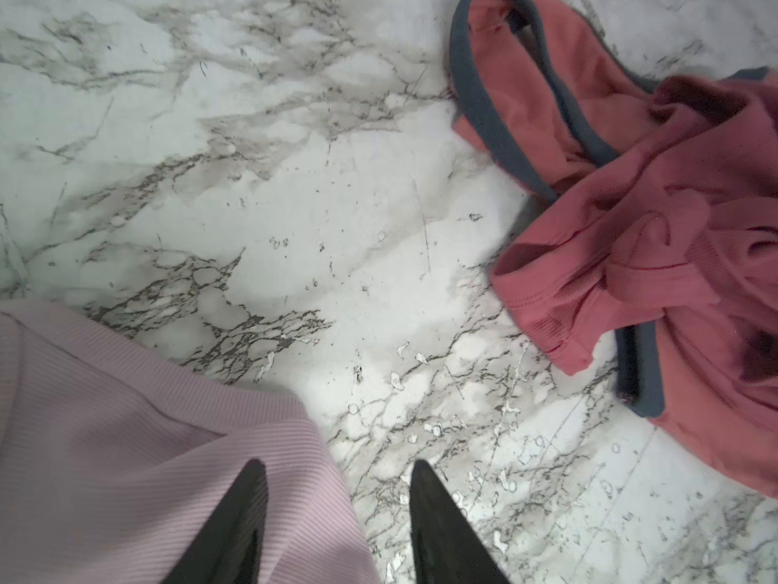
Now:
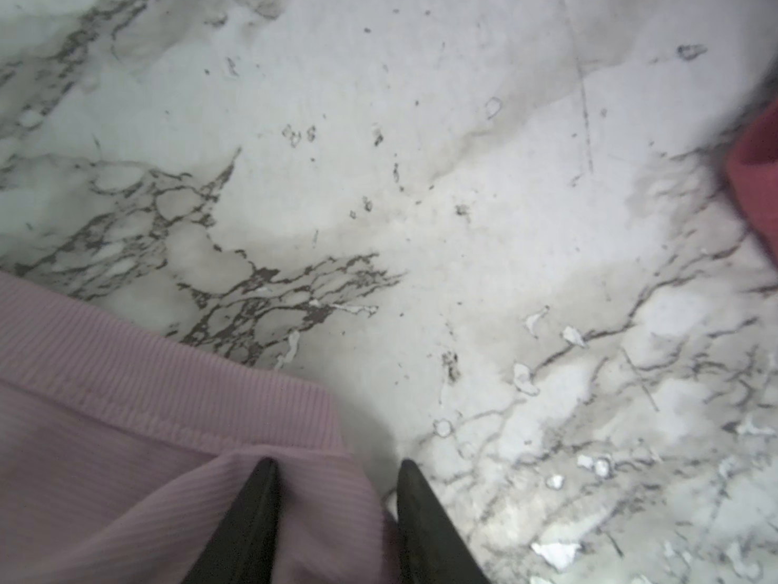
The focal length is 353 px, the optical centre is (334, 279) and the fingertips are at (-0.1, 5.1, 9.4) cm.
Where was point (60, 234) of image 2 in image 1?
[131, 290]
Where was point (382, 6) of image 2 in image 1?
[326, 179]
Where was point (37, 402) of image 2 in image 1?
[134, 395]
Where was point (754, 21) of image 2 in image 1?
[503, 205]
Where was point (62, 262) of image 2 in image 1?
[131, 307]
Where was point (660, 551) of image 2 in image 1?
[467, 477]
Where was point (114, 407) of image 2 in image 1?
[173, 405]
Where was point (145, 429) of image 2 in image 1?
[190, 419]
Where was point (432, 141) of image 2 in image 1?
[350, 251]
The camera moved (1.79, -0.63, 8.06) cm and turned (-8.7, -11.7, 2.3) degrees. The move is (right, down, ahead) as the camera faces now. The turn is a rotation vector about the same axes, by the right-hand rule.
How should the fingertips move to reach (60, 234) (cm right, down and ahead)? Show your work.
Match in image 1: (131, 290)
Lens distortion: small
Corrected for the turn = (131, 290) rotated by (8.7, 11.7, -2.3) degrees = (217, 244)
Parallax in x = 217 - 60 = 157 px
Pixels from centre = 217 - 334 = -117 px
Depth = (focal length × move right - pixels from centre × move ahead) / parallax = (353 × 1.79 - (-117) × 8.06) / 157 = (631.87 - (-943.02)) / 157 = 1574.89 / 157 = 10.0 cm
Right of the camera = (x - centre x) × depth / focal length = (60 - 334) × 10.0 / 353 = -7.8 cm
Down from the camera = (y - centre y) × depth / focal length = (234 - 279) × 10.0 / 353 = -1.3 cm
Offset = (right, down, depth) - fingertips = (-7.8, -1.3, 10.0) - (-0.1, 5.1, 9.4) = (-7.7, -6.4, 0.6) cm
Would closing now pinch that exact spot? no
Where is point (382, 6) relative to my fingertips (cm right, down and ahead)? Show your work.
Match in image 1: (326, 179)
Lens distortion: small
Corrected for the turn = (326, 179) rotated by (8.7, 11.7, -2.3) degrees = (395, 115)
Parallax in y = 115 - 6 = 109 px
Pixels from centre = 115 - 279 = -164 px
Depth = (focal length × move down - pixels from centre × move ahead) / parallax = (353 × (-0.63) - (-164) × 8.06) / 109 = (-222.39 - (-1321.84)) / 109 = 1099.45 / 109 = 10.1 cm
Right of the camera ≈ 1.4 cm
Down from the camera ≈ -7.3 cm
Offset = (right, down, depth) - fingertips = (1.4, -7.3, 10.1) - (-0.1, 5.1, 9.4) = (1.5, -12.4, 0.7) cm
Would closing now pinch that exact spot? no
